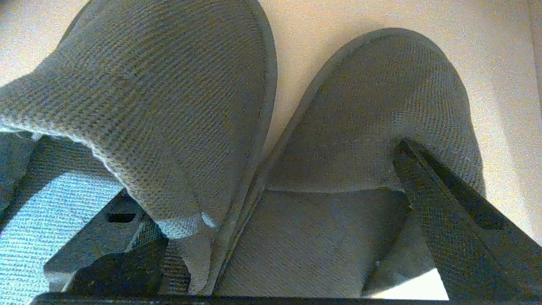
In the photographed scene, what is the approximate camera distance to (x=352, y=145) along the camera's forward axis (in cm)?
13.7

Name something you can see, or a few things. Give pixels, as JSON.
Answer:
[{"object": "shoe shelf", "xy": [339, 17]}]

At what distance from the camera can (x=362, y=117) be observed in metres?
0.136
